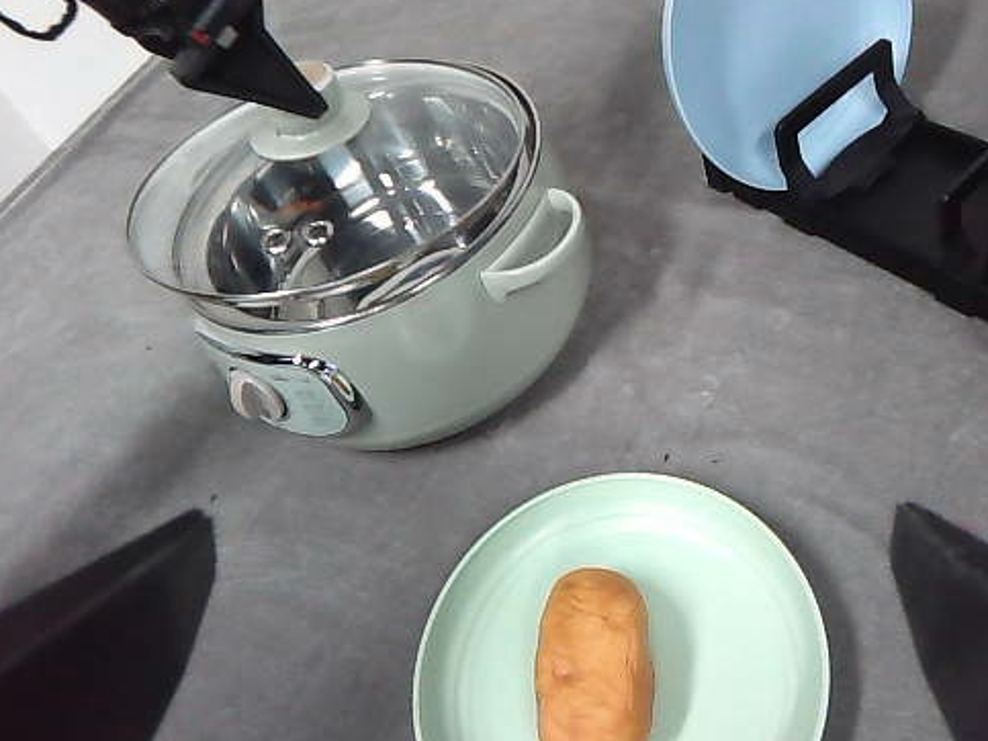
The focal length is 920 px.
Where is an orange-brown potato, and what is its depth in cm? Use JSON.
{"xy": [592, 654], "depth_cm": 41.6}
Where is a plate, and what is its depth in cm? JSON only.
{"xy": [737, 639], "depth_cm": 45.0}
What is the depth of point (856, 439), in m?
0.51
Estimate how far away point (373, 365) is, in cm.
50.4
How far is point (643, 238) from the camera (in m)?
0.66
